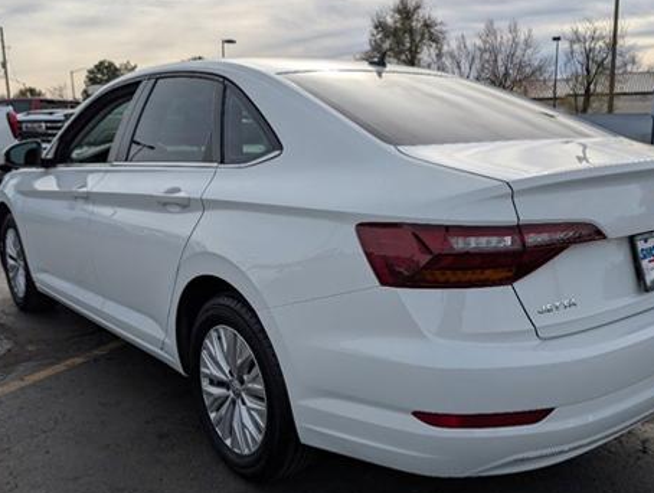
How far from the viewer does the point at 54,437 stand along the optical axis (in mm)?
3470

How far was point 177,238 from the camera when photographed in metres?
3.13

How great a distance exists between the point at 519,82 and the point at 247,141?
43.5 metres

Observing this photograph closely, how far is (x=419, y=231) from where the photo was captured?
84.0 inches

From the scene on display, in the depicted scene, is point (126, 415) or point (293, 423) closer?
point (293, 423)

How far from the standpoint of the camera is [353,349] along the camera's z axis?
89.7 inches

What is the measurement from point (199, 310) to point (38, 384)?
1530mm

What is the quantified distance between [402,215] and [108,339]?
10.8 feet

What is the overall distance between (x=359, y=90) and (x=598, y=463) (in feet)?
6.16

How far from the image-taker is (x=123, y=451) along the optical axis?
330 centimetres

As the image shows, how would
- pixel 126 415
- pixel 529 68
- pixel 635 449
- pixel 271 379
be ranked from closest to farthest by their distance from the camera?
pixel 271 379, pixel 635 449, pixel 126 415, pixel 529 68

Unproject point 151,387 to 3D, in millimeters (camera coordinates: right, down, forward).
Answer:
(-964, 777, 4062)

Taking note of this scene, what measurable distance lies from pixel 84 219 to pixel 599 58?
48.8 metres

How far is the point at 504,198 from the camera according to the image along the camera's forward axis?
2.11 metres

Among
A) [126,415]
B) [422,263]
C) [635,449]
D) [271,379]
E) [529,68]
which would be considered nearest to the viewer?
[422,263]

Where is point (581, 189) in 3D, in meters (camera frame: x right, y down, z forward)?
(0.79, -0.18, 2.23)

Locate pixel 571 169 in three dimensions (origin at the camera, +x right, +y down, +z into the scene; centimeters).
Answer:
(77, -24, 228)

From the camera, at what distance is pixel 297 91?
287 centimetres

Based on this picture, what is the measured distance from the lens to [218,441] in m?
3.09

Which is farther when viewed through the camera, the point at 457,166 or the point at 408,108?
the point at 408,108

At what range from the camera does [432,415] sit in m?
2.12

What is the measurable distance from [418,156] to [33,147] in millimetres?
3418
